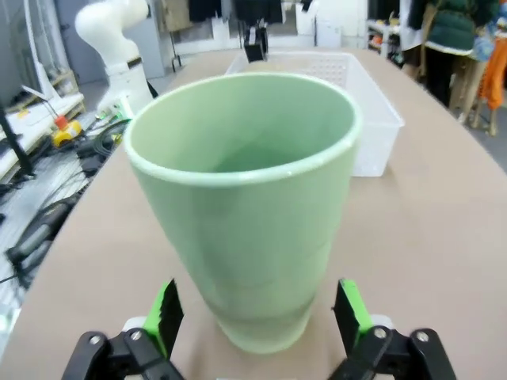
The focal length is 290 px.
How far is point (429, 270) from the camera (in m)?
0.22
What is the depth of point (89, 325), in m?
0.20
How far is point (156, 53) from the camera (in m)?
3.16
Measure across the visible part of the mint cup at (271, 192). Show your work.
Physical size: about 10.7 cm
Opposite edges: (214, 77), (317, 283)
Size in pixels = sqrt((317 - 214)^2 + (283 - 77)^2) = 230 px
